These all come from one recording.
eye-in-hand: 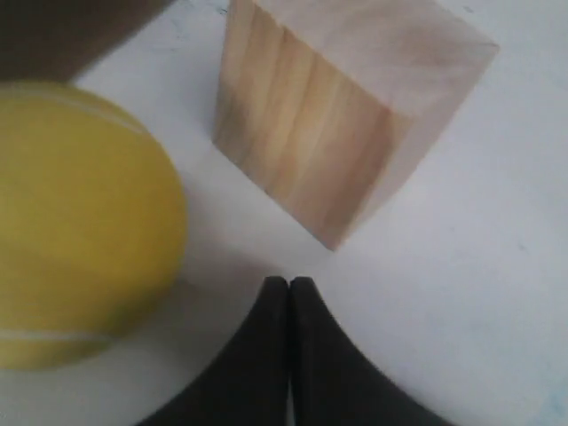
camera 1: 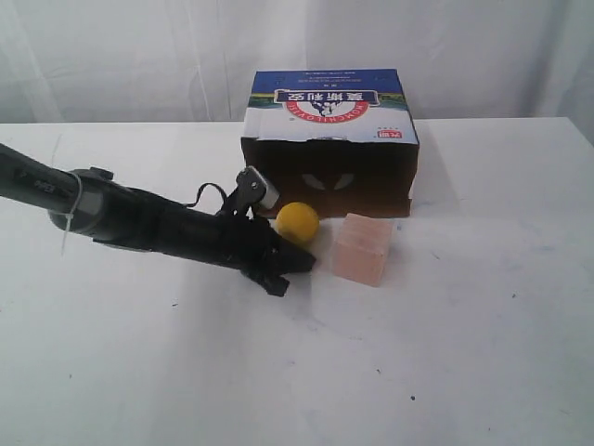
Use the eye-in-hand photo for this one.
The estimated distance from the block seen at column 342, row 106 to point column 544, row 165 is 5.8 inches.
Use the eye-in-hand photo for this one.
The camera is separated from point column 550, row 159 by 8.3 inches.
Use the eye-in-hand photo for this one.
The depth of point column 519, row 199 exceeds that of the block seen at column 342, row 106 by 3.1 inches.
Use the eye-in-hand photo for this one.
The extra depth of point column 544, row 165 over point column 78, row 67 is 1.6 inches.
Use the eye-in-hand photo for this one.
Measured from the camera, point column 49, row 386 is 4.2 inches away.
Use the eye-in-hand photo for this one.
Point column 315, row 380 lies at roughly 2.8 inches from the camera.
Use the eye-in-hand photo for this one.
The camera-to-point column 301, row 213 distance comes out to 5.7 inches.
